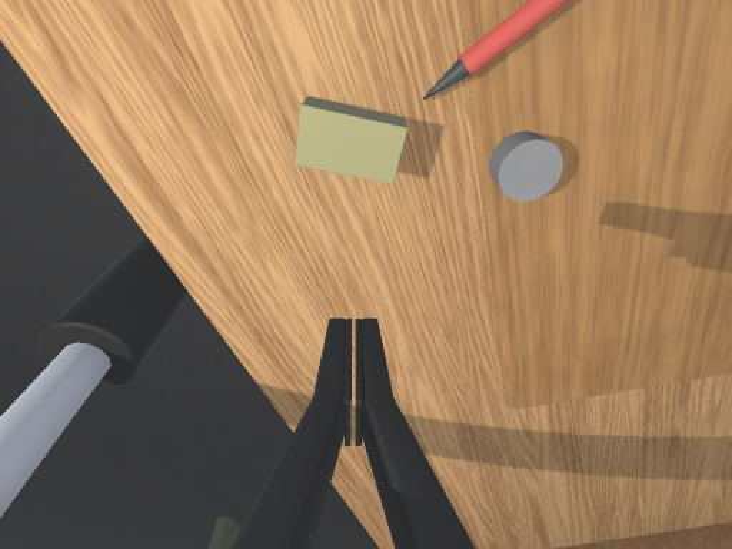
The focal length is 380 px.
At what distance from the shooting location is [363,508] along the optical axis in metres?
0.572

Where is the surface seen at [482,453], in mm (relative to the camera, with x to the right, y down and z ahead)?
(151, 232, 497)

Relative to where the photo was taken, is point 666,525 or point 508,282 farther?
point 666,525

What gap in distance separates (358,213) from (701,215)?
0.281 meters

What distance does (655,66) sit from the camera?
0.840 ft

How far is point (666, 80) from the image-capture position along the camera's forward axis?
26.1 cm

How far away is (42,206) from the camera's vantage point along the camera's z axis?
1227 mm

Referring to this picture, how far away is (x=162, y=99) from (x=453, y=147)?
211mm

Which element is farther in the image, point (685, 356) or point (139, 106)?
point (685, 356)

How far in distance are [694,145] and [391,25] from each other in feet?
0.783

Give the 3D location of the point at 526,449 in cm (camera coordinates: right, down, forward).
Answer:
(20.6, 22.4, 49.2)

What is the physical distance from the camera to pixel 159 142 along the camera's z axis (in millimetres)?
284

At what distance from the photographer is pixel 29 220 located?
4.113 feet

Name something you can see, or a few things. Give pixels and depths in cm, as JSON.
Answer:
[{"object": "cylinder", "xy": [525, 166], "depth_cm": 26.8}, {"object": "block", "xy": [349, 140], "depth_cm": 24.9}, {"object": "marker", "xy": [498, 42], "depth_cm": 23.6}]

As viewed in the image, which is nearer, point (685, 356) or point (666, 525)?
point (685, 356)

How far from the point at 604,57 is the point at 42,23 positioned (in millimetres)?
363

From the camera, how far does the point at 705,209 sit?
312 mm

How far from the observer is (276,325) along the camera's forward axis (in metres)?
0.380
